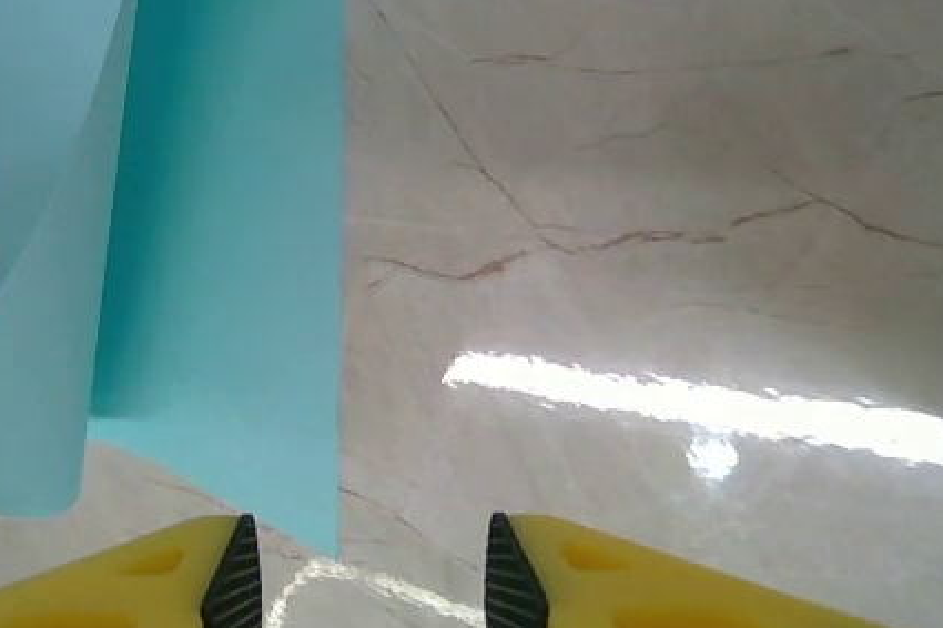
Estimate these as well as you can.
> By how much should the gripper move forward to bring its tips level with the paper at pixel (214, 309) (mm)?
80 millimetres
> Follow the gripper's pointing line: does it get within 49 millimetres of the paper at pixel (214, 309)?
Yes
